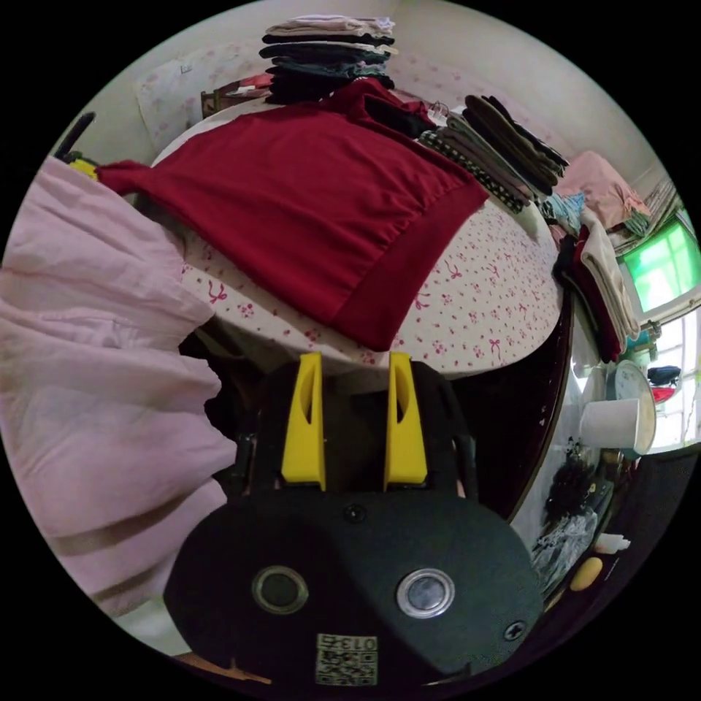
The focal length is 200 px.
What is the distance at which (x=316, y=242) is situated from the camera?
0.232 m

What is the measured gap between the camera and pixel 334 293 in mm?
221

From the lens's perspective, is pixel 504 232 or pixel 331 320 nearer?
pixel 331 320

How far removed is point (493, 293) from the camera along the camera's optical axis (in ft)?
0.950

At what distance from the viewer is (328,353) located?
21.5 cm

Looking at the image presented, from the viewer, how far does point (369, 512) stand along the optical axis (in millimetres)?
45

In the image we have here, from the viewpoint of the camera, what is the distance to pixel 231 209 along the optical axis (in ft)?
0.707

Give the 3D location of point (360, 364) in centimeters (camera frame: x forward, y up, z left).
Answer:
(22.1, -1.0, -0.9)

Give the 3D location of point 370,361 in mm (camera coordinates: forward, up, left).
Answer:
(223, -6, -20)

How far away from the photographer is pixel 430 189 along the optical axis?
0.980 ft

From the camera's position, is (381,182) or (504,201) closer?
(381,182)

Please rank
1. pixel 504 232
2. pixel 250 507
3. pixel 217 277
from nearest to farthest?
pixel 250 507, pixel 217 277, pixel 504 232

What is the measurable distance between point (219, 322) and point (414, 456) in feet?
0.772

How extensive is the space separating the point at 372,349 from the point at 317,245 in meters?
0.146

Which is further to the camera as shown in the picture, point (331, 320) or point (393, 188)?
point (393, 188)

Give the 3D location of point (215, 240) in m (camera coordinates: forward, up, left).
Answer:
(0.201, 0.145, 0.174)

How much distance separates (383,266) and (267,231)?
156 millimetres

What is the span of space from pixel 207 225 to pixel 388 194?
27.7 cm

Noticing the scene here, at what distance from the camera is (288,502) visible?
0.046m

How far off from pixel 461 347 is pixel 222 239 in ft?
1.130

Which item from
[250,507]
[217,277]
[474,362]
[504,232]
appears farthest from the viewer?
[504,232]

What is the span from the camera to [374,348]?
21.7cm

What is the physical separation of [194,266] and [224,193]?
5.17 inches
